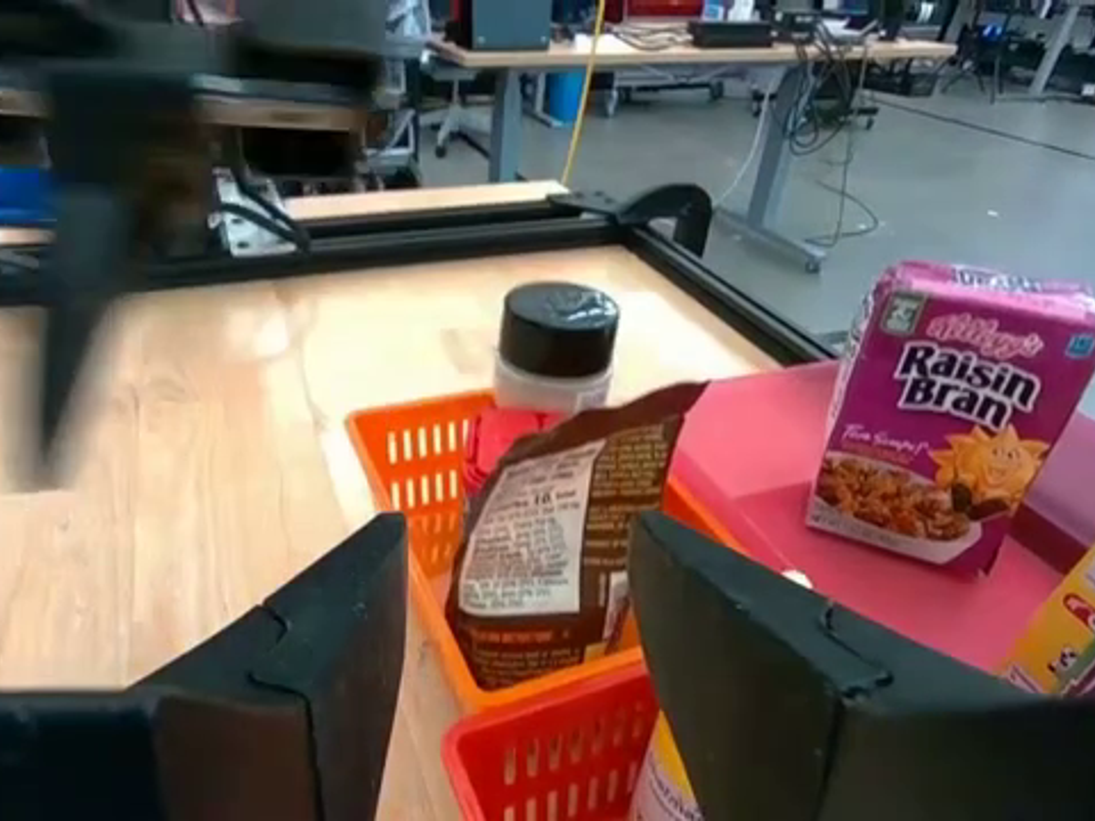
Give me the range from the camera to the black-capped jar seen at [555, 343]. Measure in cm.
approximately 26.7 centimetres

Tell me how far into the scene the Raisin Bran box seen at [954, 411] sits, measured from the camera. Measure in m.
approximately 0.287 metres

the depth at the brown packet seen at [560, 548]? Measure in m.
approximately 0.230 metres

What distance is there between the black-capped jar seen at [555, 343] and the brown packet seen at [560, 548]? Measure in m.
approximately 0.077 metres

